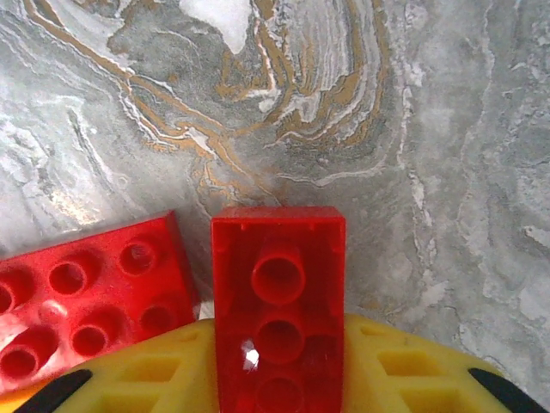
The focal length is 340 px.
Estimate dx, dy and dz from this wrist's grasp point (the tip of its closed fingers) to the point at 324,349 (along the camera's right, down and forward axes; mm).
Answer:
(11, 0, -10)

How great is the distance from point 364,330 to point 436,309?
3.6 centimetres

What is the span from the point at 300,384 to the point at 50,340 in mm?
66

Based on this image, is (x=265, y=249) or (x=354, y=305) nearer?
(x=265, y=249)

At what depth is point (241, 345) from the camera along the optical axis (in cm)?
8.4

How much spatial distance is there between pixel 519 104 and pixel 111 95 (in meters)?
0.117

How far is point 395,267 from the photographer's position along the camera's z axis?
10.2 cm

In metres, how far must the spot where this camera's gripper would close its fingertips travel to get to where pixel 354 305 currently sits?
0.026

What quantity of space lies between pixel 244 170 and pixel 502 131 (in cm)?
7.5

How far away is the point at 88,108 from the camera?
9.8 centimetres

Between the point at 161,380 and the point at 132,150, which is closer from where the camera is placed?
the point at 161,380

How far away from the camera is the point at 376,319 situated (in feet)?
0.345

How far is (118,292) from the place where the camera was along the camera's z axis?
86mm

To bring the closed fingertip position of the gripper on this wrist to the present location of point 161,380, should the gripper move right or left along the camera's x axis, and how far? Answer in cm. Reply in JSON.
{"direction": "left", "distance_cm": 2.5}

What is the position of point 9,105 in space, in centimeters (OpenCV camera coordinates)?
(-7.9, -3.0, 9.9)

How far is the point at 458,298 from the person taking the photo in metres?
0.103

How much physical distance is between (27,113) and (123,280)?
0.196 ft

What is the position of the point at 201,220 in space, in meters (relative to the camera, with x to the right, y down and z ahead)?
(-0.023, 0.004, 0.102)

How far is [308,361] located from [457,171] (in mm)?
68

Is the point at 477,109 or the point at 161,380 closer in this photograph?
the point at 161,380

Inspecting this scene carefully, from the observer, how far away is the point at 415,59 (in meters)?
0.093

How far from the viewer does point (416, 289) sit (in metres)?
0.103

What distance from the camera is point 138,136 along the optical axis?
0.325 ft

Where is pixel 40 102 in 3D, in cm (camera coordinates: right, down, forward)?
(-7.0, -3.1, 9.9)
